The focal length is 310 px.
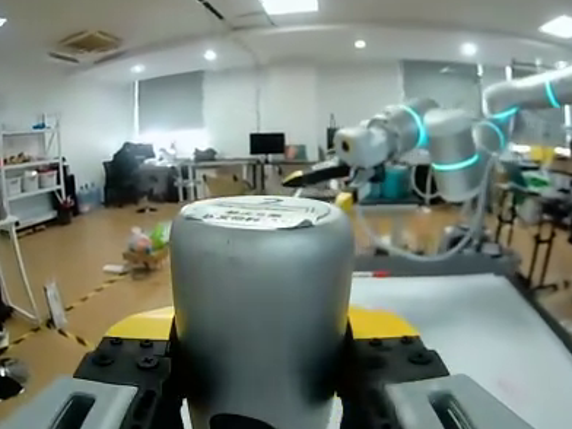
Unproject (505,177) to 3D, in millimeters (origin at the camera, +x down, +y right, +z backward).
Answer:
(-253, 1887, -2151)

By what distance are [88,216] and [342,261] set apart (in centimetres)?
519.6

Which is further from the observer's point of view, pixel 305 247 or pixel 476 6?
pixel 476 6

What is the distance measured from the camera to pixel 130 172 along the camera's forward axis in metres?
4.958

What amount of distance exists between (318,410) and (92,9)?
363.9 cm

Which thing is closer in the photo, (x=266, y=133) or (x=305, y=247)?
(x=305, y=247)

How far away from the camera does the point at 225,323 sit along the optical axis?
0.233ft

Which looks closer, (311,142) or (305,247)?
(305,247)

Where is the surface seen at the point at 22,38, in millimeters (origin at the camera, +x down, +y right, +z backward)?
(-2048, -3234, -2265)

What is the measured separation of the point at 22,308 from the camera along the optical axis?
162.4cm

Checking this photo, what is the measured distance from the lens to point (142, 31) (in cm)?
314.8

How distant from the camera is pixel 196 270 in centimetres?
7.2

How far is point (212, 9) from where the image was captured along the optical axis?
283.0cm

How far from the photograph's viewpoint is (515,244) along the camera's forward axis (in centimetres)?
261.5

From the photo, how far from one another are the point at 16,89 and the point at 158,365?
5.092 meters

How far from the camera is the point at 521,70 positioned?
11.600 feet

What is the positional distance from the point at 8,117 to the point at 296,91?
15.112 ft
